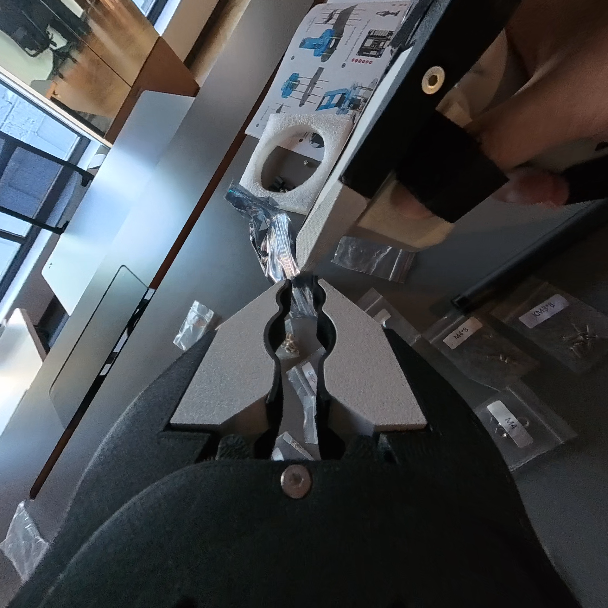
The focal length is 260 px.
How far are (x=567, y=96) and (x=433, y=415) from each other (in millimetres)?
97

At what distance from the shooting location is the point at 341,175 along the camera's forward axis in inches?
3.73

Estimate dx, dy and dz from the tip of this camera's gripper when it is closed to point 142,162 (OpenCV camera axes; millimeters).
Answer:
(-819, -701, 1138)

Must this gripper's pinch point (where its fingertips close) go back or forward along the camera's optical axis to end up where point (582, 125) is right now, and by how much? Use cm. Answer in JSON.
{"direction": "back", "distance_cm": 7.8}

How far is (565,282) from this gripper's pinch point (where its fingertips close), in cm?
18.9

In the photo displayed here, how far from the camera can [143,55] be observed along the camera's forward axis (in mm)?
2043

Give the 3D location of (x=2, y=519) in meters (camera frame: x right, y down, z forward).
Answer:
(-0.485, 0.346, 0.410)

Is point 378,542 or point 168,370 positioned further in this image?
point 168,370

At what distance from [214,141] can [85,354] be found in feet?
1.317

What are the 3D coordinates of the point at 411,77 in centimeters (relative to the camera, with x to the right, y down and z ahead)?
(2.9, -6.1, 6.9)

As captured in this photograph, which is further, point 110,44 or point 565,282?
point 110,44

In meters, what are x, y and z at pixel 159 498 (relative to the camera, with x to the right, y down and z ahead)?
(-0.027, 0.037, 0.048)

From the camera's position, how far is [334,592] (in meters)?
0.038

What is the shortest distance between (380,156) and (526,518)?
99mm

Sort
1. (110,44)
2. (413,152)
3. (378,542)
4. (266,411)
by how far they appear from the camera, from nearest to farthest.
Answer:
(378,542), (266,411), (413,152), (110,44)

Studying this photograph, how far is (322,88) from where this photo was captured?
0.317 m

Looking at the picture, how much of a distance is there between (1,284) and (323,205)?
382.0cm

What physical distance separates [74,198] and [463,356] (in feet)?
7.792

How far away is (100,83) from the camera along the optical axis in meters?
1.943

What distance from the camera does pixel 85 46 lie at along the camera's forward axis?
5.943ft

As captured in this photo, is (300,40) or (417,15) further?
(300,40)

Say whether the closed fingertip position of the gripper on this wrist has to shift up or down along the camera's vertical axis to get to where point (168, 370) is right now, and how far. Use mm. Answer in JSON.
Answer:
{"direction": "down", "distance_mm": 35}

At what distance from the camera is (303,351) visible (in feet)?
0.840

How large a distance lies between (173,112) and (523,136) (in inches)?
65.29

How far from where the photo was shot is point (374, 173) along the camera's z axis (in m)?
0.091

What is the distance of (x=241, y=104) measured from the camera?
0.390 m

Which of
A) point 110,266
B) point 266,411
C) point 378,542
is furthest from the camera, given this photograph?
point 110,266
